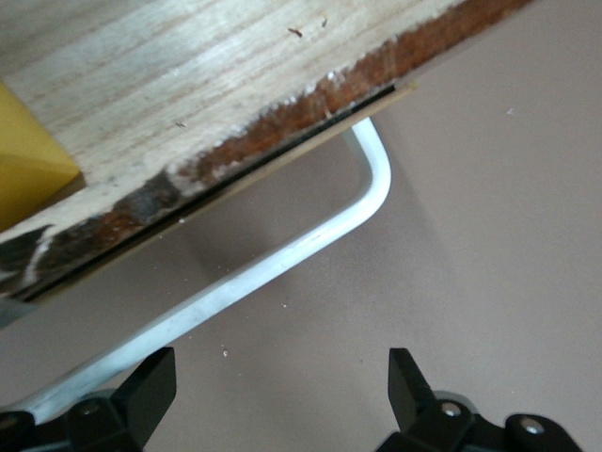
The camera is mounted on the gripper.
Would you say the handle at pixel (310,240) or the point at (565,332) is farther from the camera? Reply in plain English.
As for the handle at pixel (310,240) and the point at (565,332), the farther away is the point at (565,332).

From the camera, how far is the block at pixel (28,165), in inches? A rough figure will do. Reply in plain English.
Relative to the camera, the block at pixel (28,165) sits at a depth of 4 inches.

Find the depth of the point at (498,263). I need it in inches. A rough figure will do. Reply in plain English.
The point at (498,263) lies at roughly 12 inches from the camera.

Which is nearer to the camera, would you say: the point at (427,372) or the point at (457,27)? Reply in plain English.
When the point at (427,372) and the point at (457,27) are compared by distance to the camera, the closer is the point at (457,27).

